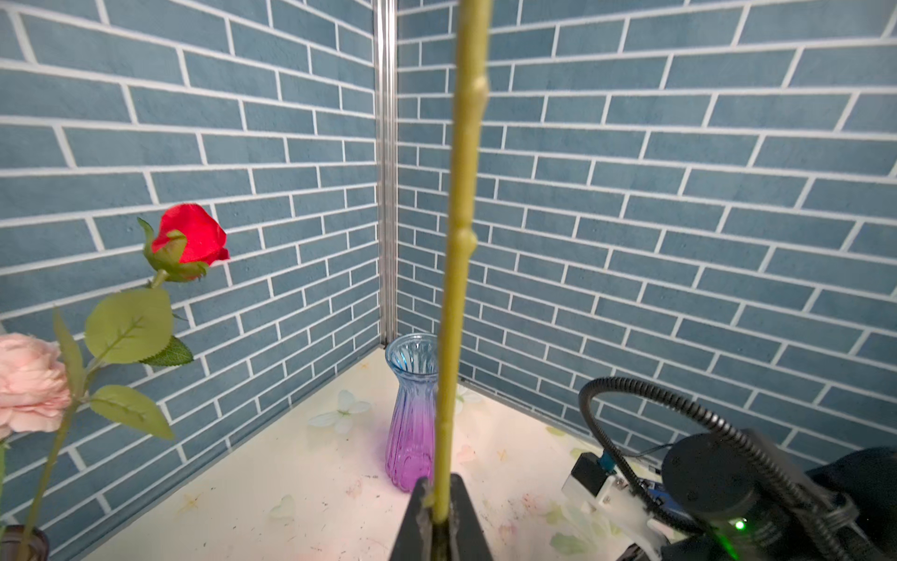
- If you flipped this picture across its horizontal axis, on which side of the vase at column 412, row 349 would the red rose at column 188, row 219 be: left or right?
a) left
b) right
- a) left
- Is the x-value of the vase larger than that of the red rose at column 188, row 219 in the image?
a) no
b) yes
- b) yes
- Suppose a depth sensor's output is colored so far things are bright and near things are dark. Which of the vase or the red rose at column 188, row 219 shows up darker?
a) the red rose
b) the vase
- a) the red rose
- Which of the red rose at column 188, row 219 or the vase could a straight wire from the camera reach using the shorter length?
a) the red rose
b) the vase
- a) the red rose
